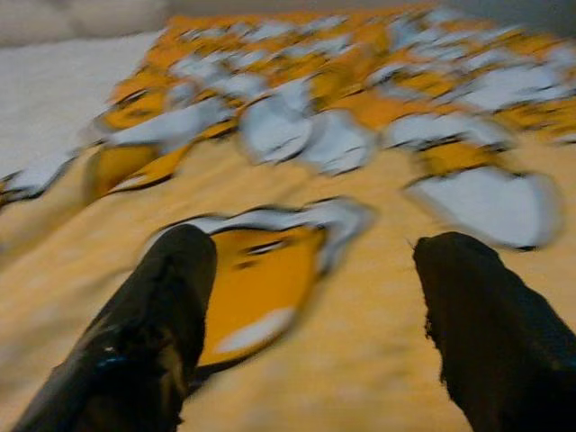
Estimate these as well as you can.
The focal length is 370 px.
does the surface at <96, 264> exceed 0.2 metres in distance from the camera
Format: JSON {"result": true}
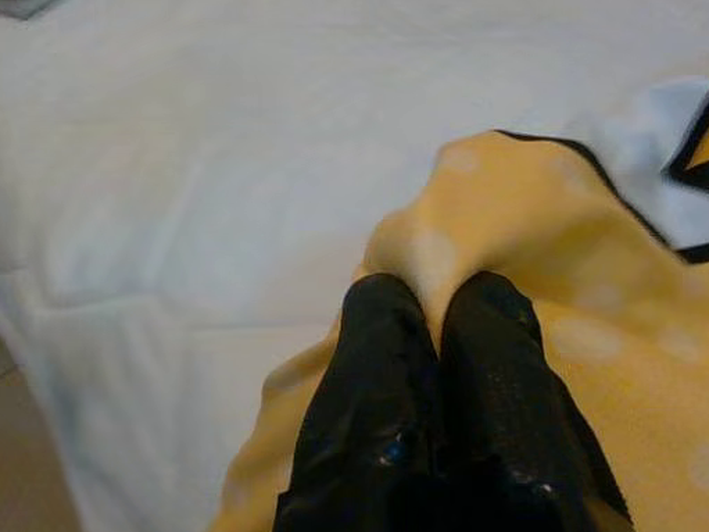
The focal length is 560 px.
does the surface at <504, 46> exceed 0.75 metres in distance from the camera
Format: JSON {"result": false}
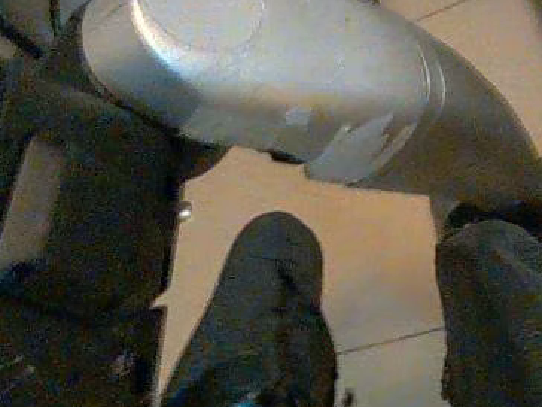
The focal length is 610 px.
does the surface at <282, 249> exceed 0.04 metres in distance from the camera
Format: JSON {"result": true}
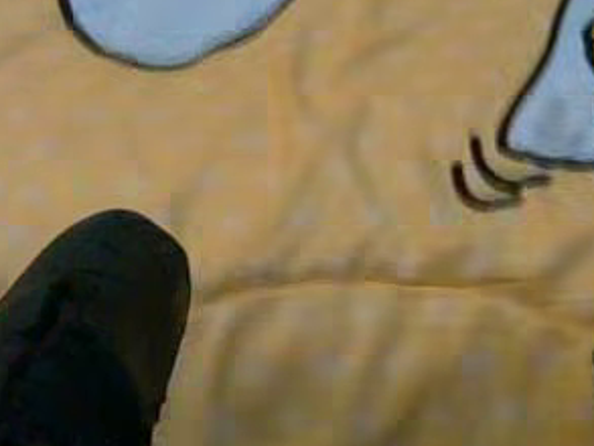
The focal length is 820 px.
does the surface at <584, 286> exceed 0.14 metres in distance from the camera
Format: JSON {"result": true}
